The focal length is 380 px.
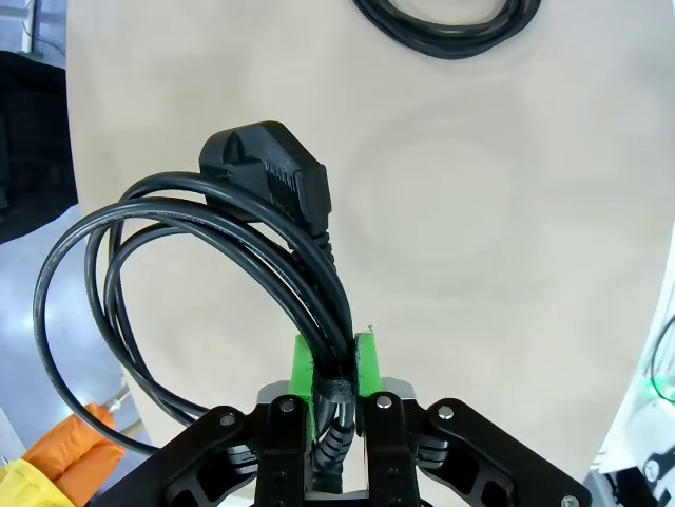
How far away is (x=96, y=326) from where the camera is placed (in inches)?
62.28

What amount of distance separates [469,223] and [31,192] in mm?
585

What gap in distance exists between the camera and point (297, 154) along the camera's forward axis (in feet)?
0.372

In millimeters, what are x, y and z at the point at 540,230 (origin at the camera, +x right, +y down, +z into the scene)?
(170, -24, 288)

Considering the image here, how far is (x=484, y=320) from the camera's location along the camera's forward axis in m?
0.322

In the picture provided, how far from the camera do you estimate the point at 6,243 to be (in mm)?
1467

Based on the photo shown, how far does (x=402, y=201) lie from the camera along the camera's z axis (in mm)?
297

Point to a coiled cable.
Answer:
(269, 169)

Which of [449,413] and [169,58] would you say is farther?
[169,58]

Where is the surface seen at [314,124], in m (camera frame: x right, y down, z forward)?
(-0.017, -0.105, 0.285)

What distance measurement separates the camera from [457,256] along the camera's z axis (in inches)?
12.02

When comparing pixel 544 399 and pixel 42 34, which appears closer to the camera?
pixel 544 399

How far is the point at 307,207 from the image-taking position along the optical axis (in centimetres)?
11.6

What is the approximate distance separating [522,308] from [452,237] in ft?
0.314

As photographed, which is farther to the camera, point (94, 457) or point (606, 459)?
point (94, 457)

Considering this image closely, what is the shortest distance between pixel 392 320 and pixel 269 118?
0.657ft

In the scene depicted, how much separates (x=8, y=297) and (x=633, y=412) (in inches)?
103.64

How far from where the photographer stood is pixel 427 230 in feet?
0.990
